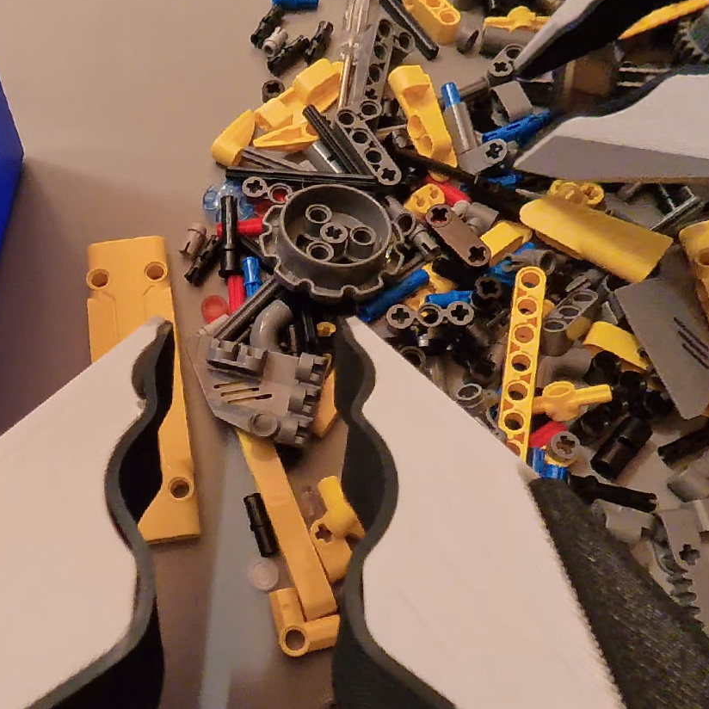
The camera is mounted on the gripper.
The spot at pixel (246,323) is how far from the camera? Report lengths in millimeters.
191 mm
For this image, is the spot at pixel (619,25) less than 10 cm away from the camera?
no
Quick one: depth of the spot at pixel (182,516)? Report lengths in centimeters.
16.8 cm
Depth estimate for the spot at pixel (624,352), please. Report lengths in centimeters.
20.0 cm
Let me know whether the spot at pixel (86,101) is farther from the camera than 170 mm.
yes
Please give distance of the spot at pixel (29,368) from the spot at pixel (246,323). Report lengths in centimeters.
6.4 cm
